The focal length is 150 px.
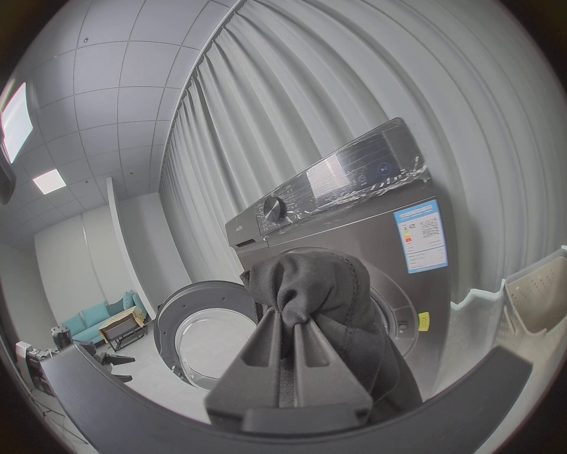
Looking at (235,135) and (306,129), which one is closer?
(306,129)

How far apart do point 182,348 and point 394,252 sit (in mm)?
633

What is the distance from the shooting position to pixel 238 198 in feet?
4.261

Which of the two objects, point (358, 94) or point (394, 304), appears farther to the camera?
point (358, 94)

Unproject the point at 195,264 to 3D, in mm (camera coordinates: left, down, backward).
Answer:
(1746, 747, -2706)

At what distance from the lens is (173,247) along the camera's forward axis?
340.4cm

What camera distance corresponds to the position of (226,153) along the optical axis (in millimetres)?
1187

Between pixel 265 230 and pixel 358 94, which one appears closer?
pixel 265 230

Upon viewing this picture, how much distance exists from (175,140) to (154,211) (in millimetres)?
2376

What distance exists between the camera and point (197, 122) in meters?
1.391

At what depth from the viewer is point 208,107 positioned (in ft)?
3.913

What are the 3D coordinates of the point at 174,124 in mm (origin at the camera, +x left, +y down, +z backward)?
(1760, -1643, -1859)

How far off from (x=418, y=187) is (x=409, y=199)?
0.022 meters

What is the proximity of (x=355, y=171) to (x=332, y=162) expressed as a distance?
0.044m

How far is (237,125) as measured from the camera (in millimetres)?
1056

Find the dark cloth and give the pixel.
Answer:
(318, 296)

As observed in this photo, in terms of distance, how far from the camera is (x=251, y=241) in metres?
0.457

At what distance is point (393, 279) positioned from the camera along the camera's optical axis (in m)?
0.231
